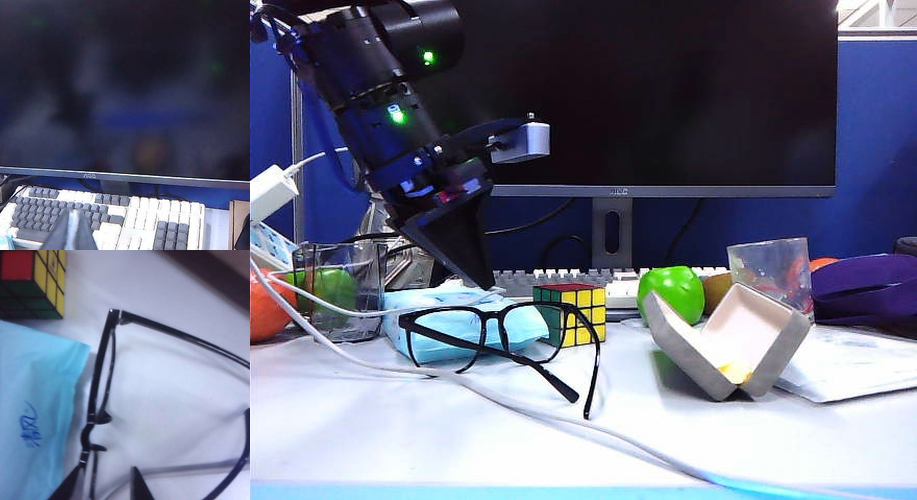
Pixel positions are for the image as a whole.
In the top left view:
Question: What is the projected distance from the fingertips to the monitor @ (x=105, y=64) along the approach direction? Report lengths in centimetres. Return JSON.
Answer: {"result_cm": 34.1}

